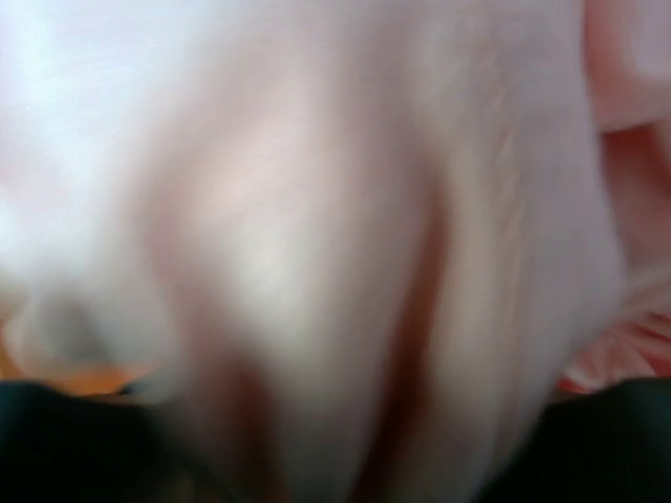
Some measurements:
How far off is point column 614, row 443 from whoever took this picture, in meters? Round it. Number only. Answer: 0.04
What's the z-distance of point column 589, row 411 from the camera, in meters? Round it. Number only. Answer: 0.04
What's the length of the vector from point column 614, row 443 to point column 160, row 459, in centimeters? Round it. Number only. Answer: 5
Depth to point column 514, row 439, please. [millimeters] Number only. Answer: 52
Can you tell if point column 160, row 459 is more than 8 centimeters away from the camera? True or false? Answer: false
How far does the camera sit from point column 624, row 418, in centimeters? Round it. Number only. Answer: 3
